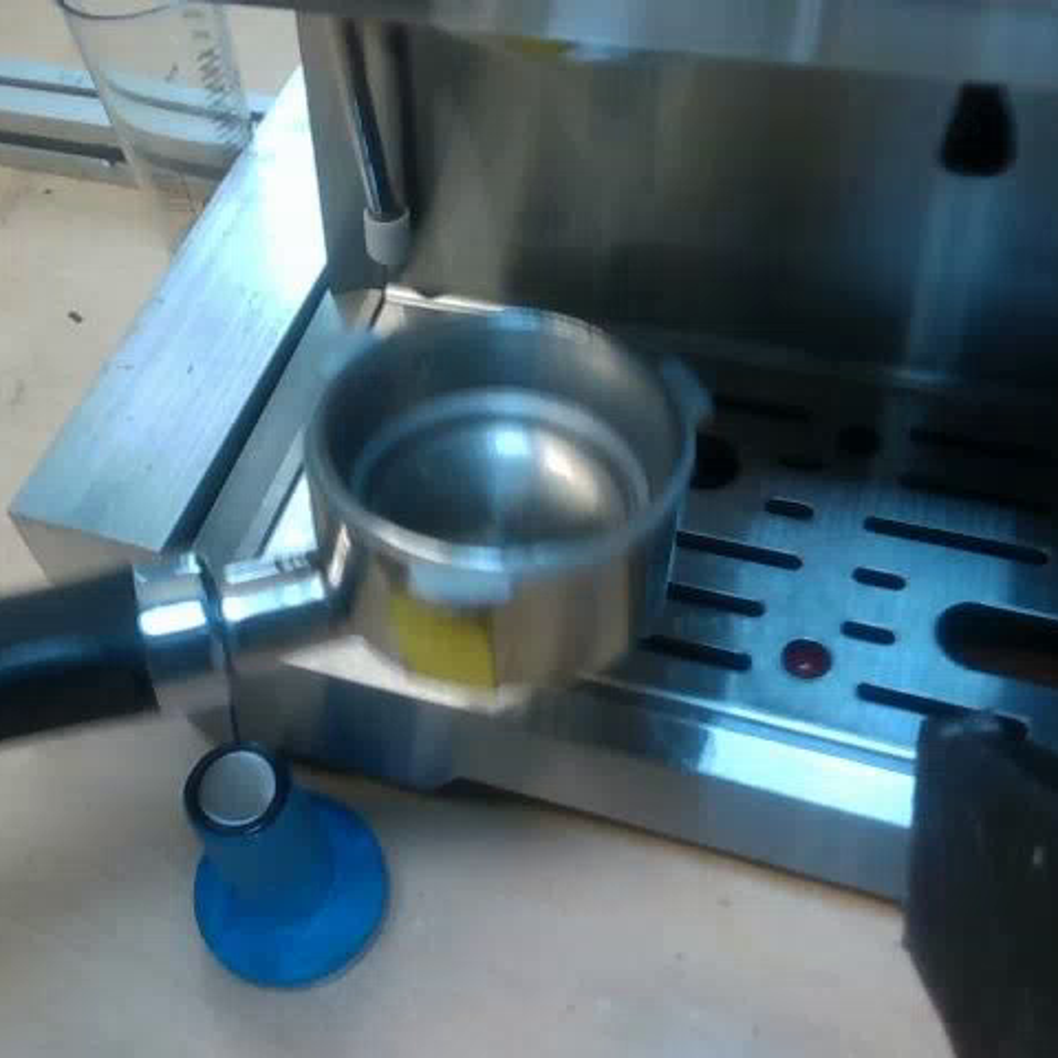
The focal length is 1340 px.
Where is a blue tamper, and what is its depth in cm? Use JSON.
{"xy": [283, 869], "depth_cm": 31.4}
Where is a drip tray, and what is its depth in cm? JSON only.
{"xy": [867, 571], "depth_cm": 33.1}
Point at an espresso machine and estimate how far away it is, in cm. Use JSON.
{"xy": [735, 199], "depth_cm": 34.1}
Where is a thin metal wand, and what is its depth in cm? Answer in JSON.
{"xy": [371, 157], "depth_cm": 35.6}
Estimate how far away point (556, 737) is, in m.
0.322
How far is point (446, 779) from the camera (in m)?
0.354
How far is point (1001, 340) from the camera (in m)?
0.345
